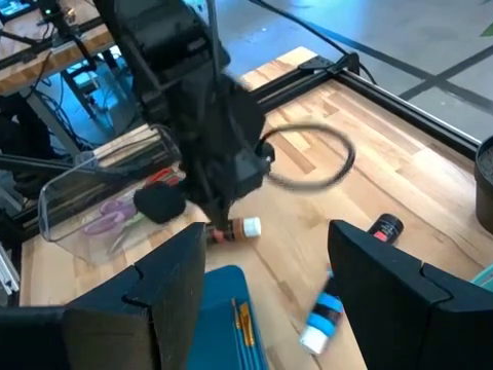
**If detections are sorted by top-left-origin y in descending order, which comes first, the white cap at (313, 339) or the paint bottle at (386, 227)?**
the white cap

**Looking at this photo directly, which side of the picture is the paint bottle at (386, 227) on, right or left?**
right

